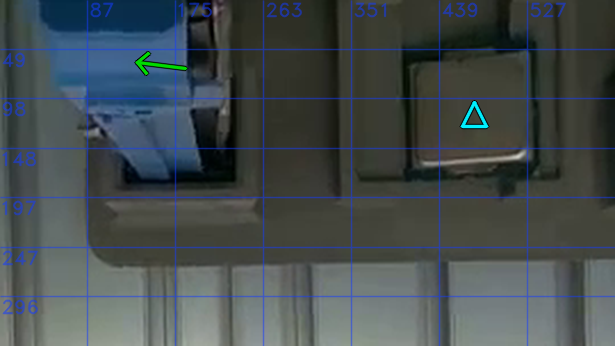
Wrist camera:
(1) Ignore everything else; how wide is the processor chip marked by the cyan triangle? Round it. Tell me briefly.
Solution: Roughly 0.03 m.
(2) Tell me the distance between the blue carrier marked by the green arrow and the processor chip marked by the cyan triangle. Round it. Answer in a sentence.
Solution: They're about 0.15 m apart.
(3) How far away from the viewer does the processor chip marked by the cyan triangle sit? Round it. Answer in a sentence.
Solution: The camera is 0.25 m from the processor chip marked by the cyan triangle.
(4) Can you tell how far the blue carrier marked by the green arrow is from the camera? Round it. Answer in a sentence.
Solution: The blue carrier marked by the green arrow sits about 0.13 m away.
